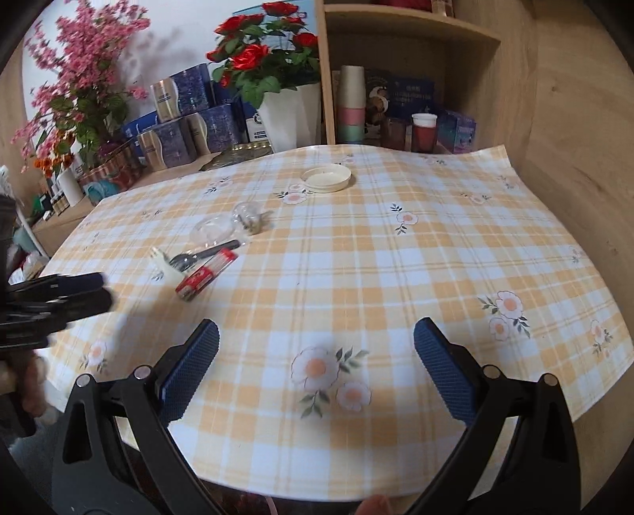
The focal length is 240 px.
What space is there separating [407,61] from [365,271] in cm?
78.0

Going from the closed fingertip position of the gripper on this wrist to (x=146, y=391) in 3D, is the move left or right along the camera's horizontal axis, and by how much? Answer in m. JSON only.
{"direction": "left", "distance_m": 0.055}

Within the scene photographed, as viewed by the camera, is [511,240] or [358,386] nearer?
[358,386]

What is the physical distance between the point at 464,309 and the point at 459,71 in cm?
74.3

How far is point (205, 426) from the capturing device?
14.5cm

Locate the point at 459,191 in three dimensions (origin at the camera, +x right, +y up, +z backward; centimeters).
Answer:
(25.7, 11.4, -37.8)

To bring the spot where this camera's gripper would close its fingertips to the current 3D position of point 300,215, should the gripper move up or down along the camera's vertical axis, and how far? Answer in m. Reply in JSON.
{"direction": "up", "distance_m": 0.092}

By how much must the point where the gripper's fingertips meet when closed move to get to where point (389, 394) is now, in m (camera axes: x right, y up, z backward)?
(0.055, -0.072, -0.032)

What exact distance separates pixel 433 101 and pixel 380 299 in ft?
2.495

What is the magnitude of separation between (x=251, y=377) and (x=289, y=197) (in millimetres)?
285

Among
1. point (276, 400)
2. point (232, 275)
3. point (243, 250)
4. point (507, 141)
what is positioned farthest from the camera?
point (507, 141)

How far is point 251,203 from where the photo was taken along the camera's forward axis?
0.387 meters

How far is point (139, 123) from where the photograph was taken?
2.286 ft

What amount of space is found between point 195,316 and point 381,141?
0.588 m

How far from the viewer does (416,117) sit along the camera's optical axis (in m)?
0.499

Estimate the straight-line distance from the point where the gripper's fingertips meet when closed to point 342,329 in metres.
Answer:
0.088

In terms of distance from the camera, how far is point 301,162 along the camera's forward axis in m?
0.494

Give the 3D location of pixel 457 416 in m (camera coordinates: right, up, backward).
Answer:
(0.047, -0.055, -0.058)

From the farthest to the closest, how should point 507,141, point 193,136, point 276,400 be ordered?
point 193,136 > point 507,141 > point 276,400

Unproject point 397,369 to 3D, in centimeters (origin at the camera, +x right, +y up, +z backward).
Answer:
(6.5, -9.3, -17.6)

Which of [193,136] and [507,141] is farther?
[193,136]

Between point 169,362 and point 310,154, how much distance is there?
1.717ft

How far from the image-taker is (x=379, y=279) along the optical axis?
0.248 meters

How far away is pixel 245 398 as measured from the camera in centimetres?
16.6

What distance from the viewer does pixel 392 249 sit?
27.9cm

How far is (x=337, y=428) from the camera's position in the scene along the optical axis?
145 millimetres

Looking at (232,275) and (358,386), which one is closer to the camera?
(358,386)
